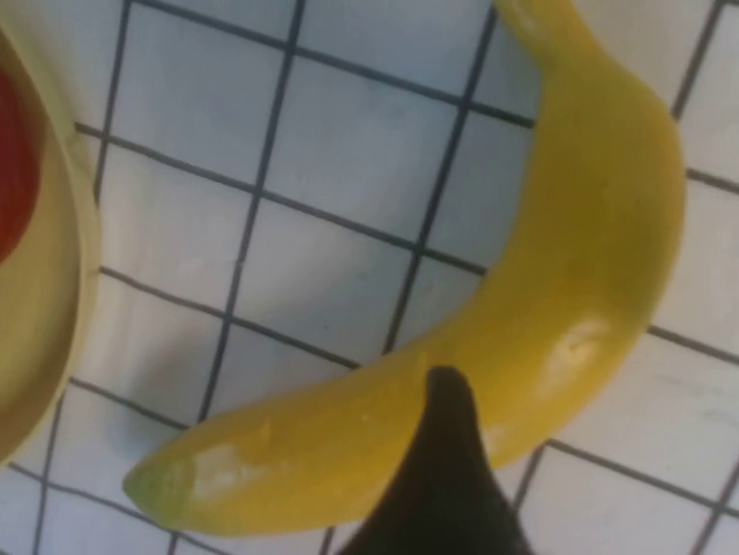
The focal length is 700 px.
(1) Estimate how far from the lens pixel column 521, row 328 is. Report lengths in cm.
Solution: 16.8 centimeters.
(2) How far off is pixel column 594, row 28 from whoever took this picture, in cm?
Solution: Pixel column 594, row 28 sits about 17.8 centimeters away.
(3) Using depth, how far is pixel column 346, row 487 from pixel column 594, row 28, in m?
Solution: Around 0.132 meters.
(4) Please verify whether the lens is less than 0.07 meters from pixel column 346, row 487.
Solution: nope
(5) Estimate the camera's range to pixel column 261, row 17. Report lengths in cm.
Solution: That's 19.8 centimeters.
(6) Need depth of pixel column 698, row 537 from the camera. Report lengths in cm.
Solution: I'd estimate 20.0 centimeters.
